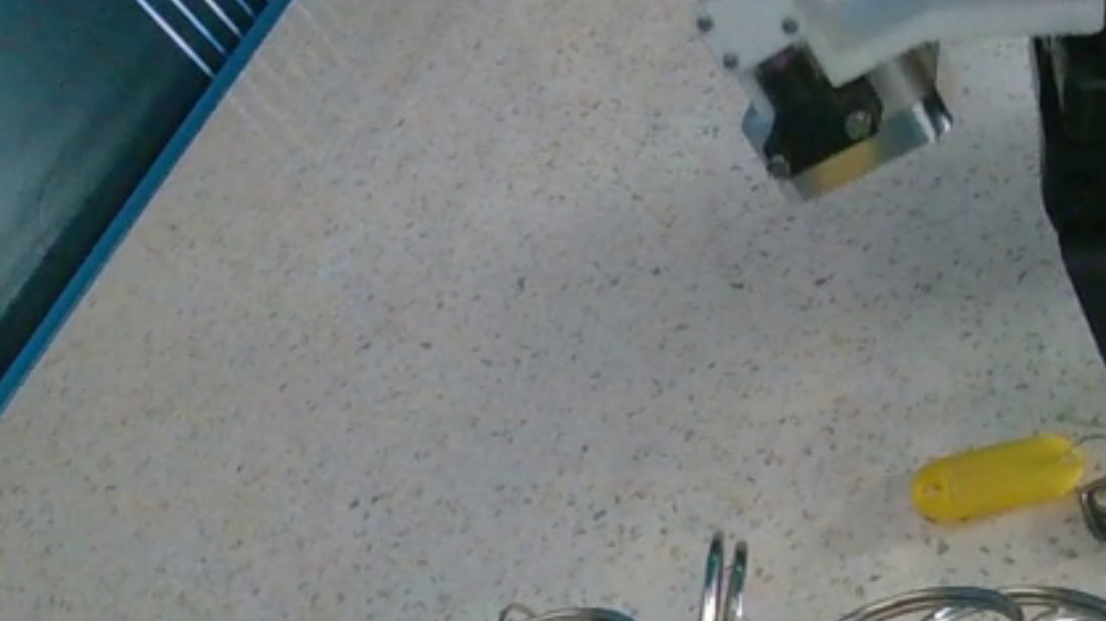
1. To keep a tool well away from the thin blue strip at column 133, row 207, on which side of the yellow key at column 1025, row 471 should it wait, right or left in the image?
right
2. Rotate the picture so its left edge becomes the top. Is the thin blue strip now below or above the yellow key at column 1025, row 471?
above
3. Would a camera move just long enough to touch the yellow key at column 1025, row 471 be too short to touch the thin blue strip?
yes
